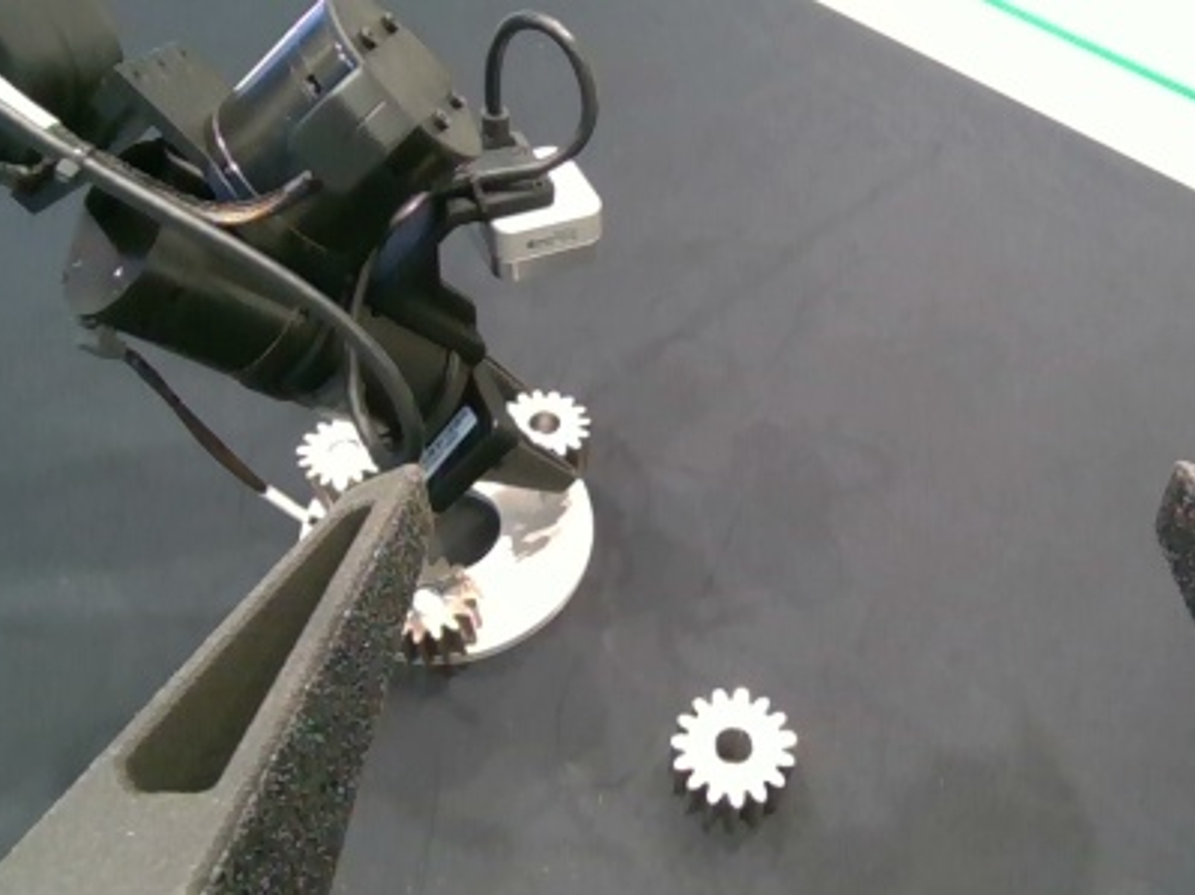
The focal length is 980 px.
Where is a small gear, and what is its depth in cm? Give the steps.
Pixel: (735, 743)
Edge pixels: (733, 692), (733, 818)
Size in pixels = 818 - 692 = 126 px
True size ~ 5.1 cm
Distance = focal length * true size / size in pixels = 980 * 5.1 / 126 = 39.7 cm
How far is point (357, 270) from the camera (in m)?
0.316
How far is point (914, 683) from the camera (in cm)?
44.7
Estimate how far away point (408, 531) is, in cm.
11.9
